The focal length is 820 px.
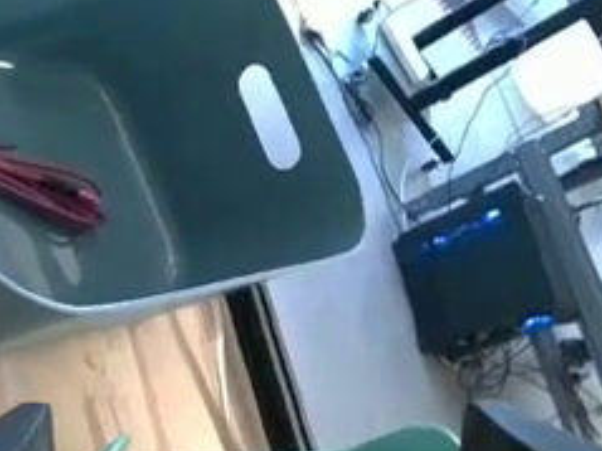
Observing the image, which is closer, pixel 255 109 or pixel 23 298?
pixel 23 298

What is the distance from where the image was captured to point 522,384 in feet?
10.03

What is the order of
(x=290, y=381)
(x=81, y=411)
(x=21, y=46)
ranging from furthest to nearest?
(x=290, y=381) > (x=21, y=46) > (x=81, y=411)

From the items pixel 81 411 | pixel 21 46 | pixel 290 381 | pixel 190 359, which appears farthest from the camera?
pixel 290 381

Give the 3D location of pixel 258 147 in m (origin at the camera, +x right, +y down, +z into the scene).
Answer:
(-0.025, -0.043, 0.458)

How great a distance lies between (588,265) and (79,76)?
2.43 metres

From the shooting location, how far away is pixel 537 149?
2923 mm

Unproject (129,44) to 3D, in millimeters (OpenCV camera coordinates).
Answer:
(-97, -101, 459)

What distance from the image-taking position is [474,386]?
300.7 cm

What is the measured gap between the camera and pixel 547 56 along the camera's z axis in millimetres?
3588

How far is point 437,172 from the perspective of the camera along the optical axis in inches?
137.82

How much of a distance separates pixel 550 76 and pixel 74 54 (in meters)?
3.37

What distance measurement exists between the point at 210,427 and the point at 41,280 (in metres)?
0.13

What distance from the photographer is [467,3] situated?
3626 millimetres

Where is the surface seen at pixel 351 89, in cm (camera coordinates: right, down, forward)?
(18.4, -52.4, 328.5)

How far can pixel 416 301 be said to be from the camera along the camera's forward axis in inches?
114.65

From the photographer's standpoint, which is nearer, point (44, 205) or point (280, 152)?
point (44, 205)

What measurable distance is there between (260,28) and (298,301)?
1.88m

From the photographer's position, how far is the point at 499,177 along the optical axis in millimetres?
3086

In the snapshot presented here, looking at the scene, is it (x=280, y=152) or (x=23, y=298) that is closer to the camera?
(x=23, y=298)

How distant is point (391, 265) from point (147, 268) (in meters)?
2.52

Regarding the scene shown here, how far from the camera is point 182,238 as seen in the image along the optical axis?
475 mm

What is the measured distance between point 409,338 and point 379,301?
7.25 inches
